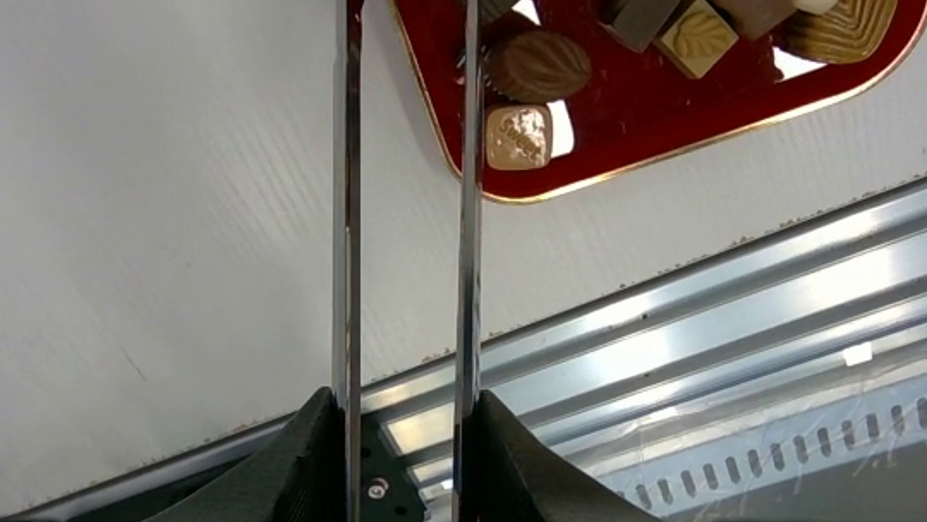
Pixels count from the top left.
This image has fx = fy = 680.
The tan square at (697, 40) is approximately 2.1 centimetres in width.
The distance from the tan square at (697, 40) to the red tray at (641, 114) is 3.2 centimetres.
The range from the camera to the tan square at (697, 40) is 22.5 centimetres.
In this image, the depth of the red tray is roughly 25.0 centimetres.
